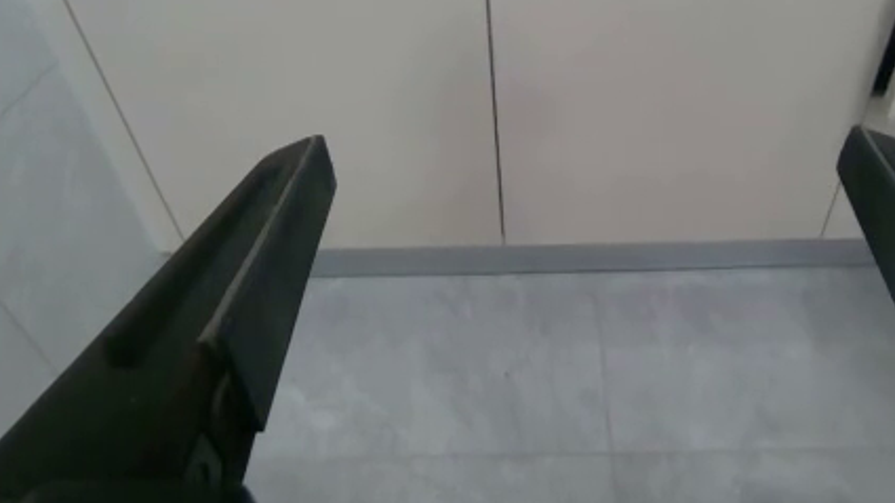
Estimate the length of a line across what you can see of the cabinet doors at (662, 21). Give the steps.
Actual span ≈ 39.5 cm
Opposite edges: (491, 21), (891, 21)
Span in the image = 891 - 491 = 400 px
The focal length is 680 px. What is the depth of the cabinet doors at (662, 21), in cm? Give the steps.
Depth = focal length · actual span / span in the image = 680 · 39.5 / 400 = 67.2 cm
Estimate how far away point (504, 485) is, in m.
0.733
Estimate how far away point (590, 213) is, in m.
0.830
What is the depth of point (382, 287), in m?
0.964
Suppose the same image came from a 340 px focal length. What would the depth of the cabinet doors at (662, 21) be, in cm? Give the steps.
Depth = focal length · actual span / span in the image = 340 · 39.5 / 400 = 33.6 cm
